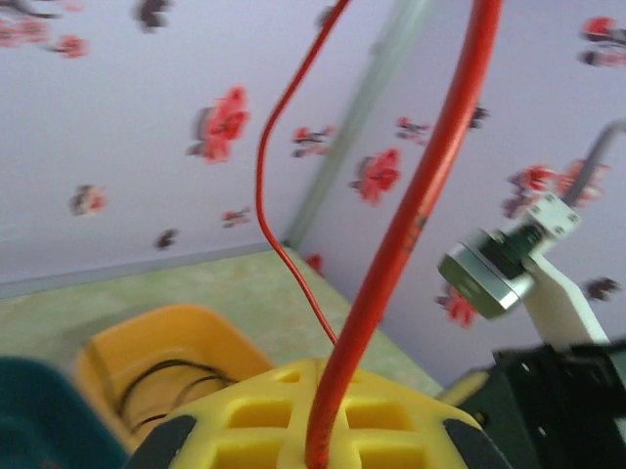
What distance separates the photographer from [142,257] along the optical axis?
0.582 meters

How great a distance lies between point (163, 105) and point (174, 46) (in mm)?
69

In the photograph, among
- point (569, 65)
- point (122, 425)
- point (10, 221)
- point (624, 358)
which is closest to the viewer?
point (624, 358)

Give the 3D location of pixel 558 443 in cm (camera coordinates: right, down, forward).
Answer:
(10.0, 8.5, 15.5)

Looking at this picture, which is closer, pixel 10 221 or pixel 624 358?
pixel 624 358

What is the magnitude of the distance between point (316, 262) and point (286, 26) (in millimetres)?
473

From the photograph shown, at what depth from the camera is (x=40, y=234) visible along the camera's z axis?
444 millimetres

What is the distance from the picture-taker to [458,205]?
26.17 inches

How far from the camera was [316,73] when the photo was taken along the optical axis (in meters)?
0.616

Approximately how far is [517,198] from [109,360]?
23.88 inches

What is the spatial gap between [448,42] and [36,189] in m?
0.639

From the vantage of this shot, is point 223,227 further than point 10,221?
Yes

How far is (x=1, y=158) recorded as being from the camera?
0.372 m

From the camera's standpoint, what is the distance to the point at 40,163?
1.313 ft

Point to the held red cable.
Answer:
(410,225)

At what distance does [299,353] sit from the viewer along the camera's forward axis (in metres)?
0.551

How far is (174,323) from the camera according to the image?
431 millimetres

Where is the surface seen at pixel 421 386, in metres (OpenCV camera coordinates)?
(0.173, 0.244, 0.611)
